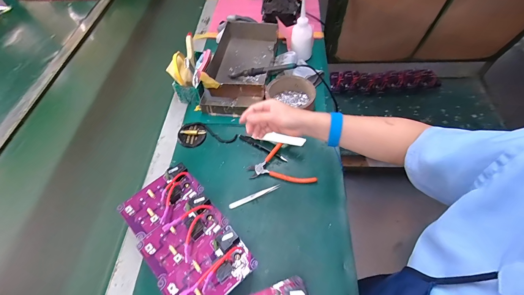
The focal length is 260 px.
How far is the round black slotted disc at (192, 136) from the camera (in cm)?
63.5
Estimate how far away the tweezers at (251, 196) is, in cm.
54.2
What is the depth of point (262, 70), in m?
0.667
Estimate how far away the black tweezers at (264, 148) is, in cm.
60.7
